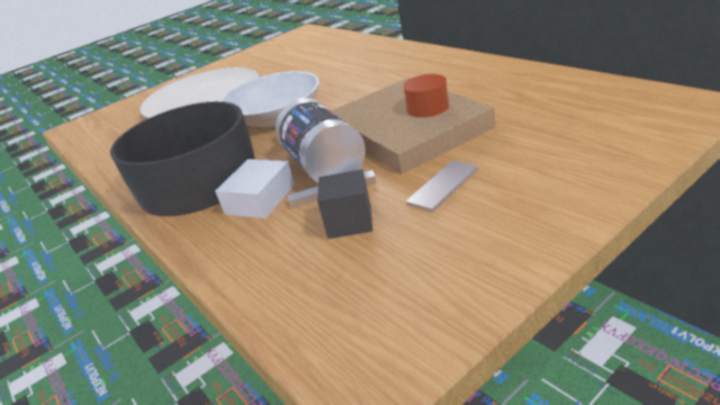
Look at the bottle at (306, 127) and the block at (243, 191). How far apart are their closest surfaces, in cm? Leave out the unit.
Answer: 1
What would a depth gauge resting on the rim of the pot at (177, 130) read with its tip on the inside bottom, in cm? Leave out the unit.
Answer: 7
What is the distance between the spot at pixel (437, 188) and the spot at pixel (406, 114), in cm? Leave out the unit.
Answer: 14
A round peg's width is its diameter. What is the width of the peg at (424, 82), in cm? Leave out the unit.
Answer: 5
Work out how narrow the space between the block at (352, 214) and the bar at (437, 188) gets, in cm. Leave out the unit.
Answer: 4
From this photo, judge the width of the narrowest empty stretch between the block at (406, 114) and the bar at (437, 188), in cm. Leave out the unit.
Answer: 3
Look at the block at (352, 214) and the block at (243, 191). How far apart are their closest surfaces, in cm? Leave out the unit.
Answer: 7
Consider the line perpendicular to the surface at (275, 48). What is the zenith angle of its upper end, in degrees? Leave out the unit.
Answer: 0
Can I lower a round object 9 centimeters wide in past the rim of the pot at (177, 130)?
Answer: yes
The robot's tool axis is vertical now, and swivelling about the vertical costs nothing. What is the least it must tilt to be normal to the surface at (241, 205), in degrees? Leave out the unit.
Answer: 90
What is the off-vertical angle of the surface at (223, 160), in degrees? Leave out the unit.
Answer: 2
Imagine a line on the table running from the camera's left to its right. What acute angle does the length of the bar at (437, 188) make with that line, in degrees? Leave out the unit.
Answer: 49
